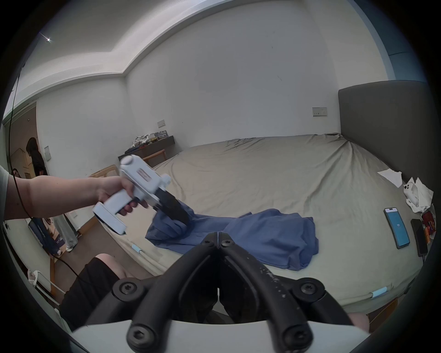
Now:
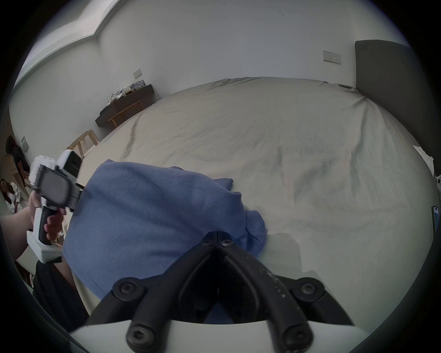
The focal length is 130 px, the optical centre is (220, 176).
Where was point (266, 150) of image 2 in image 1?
[267, 200]
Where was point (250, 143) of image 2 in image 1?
[260, 197]
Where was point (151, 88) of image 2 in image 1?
[172, 139]
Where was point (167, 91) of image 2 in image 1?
[187, 144]
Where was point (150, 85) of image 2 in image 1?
[172, 137]
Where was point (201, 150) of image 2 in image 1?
[237, 201]
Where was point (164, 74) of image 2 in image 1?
[185, 129]
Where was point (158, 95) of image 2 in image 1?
[179, 147]
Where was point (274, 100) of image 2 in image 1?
[272, 167]
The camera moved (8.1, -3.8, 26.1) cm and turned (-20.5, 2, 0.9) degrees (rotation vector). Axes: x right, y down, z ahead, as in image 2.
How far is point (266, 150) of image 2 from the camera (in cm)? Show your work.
Same point in image 1: (267, 200)
Lens distortion: small
Corrected for the turn = (267, 200) rotated by (20.5, -2, -0.9) degrees = (262, 152)
Shift in x = 262 − 266 = -4 px, too small to triangulate
Estimated depth ≈ 18.9 cm
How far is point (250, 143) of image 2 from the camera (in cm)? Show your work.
Same point in image 1: (260, 197)
Lens distortion: small
Corrected for the turn = (260, 197) rotated by (20.5, -2, -0.9) degrees = (255, 149)
Shift in y = 149 − 143 = 6 px, too small to triangulate
Estimated depth ≈ 21.1 cm
